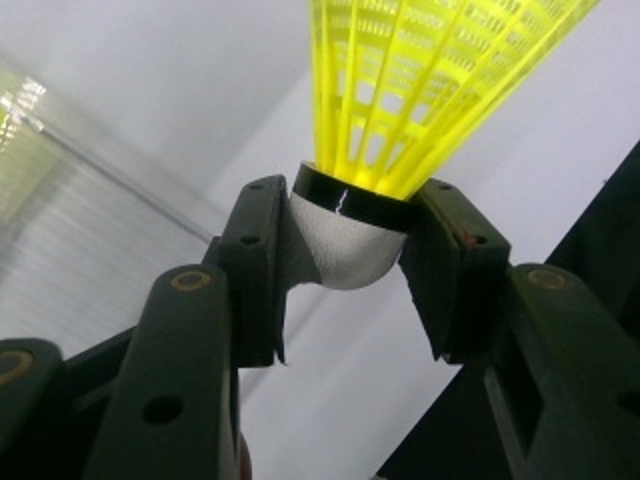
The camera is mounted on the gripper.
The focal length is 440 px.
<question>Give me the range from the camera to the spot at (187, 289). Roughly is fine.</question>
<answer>It's about 7 cm away.</answer>
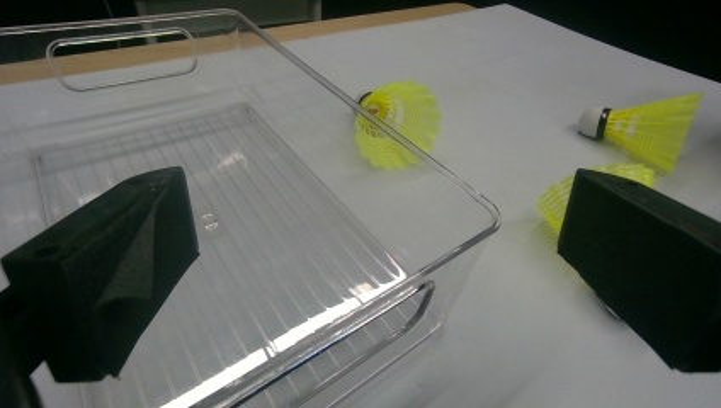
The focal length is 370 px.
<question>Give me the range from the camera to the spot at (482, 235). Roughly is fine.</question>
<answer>It's about 13 cm away.</answer>
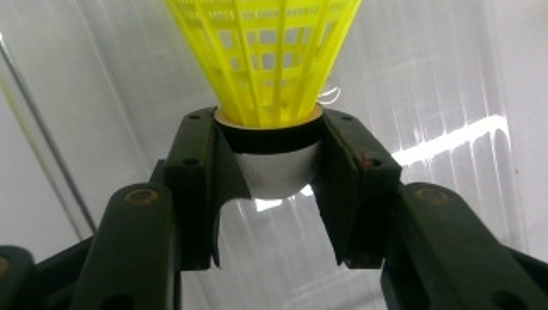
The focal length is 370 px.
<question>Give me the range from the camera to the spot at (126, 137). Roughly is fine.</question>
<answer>It's about 13 cm away.</answer>
